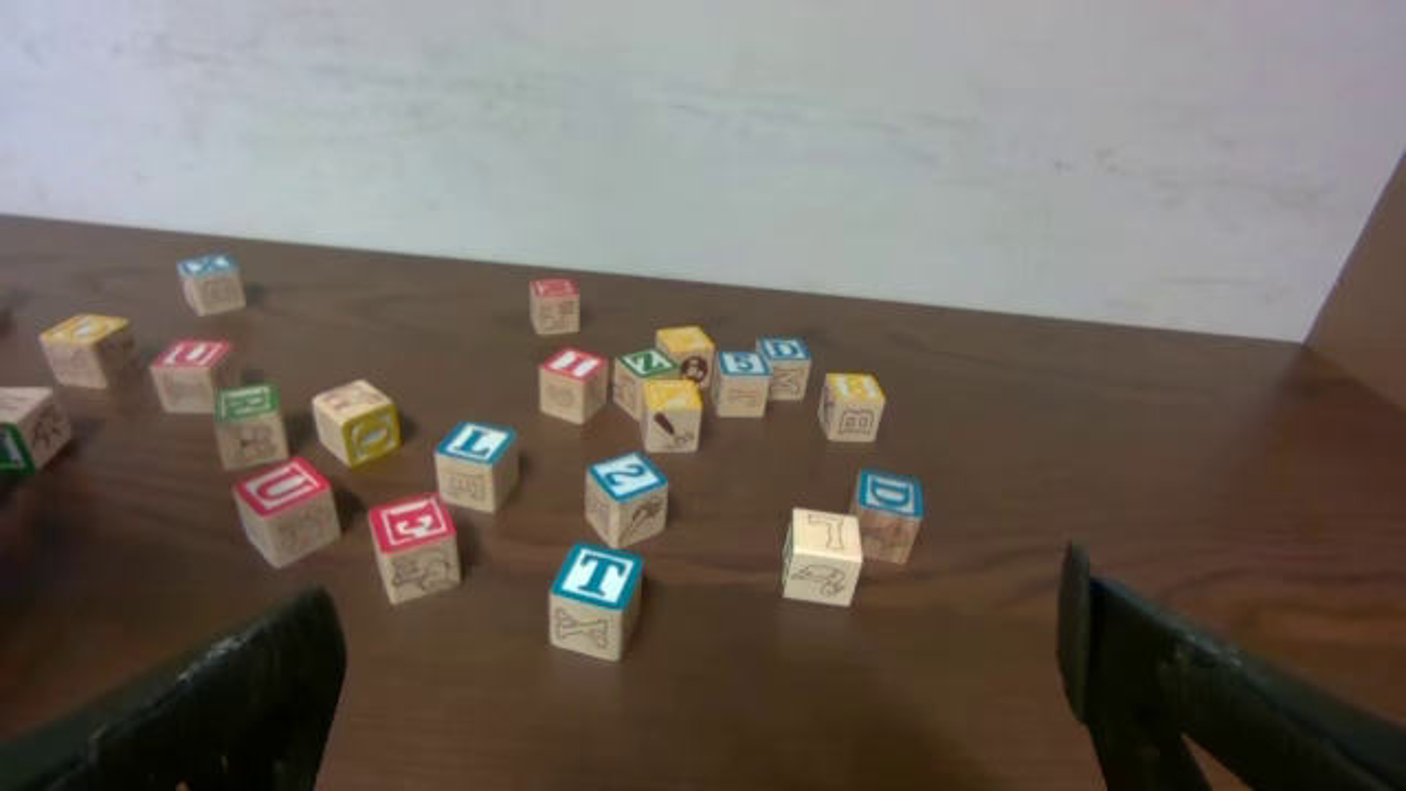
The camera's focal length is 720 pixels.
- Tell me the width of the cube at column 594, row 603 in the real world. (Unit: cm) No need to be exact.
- Approximately 3 cm.
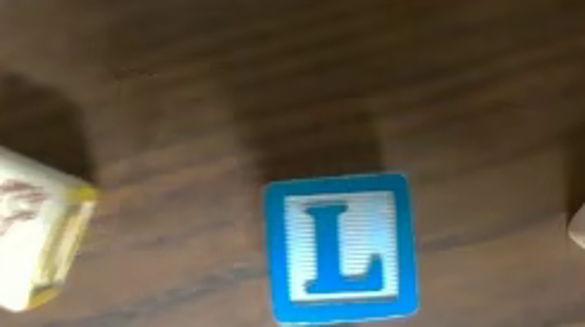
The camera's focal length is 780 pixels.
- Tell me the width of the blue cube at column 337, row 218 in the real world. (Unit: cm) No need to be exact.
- Approximately 3 cm.
